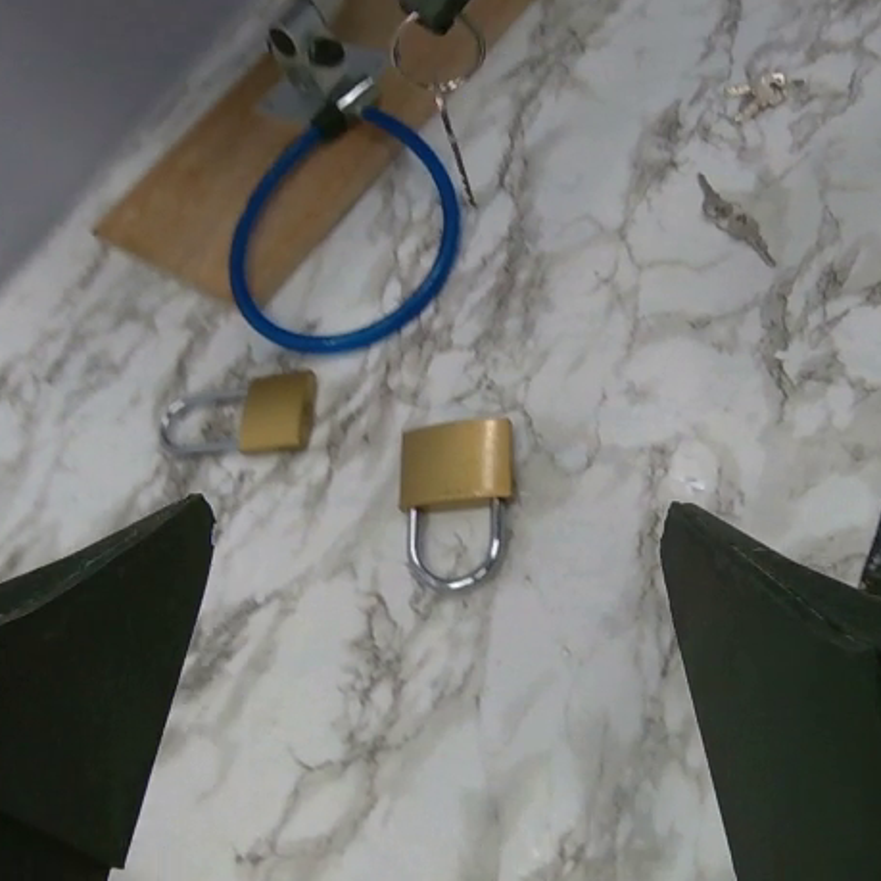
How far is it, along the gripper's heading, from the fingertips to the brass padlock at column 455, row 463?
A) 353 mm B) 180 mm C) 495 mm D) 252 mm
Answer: B
